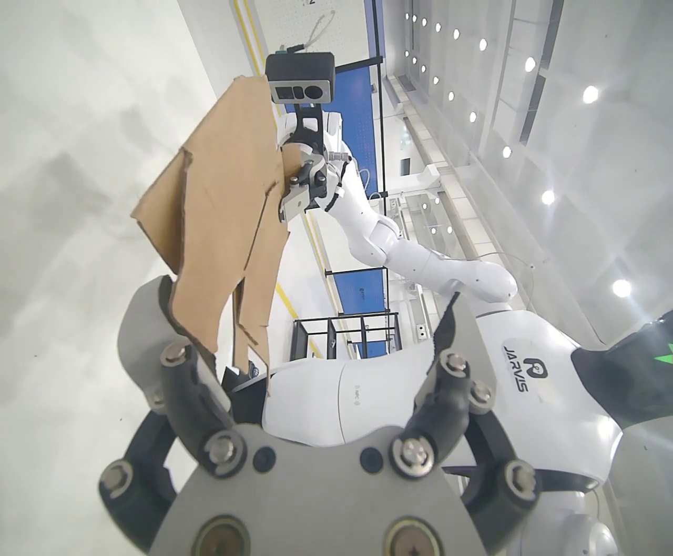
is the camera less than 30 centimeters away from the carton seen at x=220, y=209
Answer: Yes
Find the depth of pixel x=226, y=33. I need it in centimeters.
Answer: 181.4 centimeters
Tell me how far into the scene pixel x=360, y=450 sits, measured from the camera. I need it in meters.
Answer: 0.060 meters
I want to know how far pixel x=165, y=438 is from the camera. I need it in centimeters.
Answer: 7.3 centimeters
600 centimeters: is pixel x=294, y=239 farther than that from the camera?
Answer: No
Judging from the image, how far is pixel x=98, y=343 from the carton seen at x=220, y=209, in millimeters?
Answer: 234 millimeters
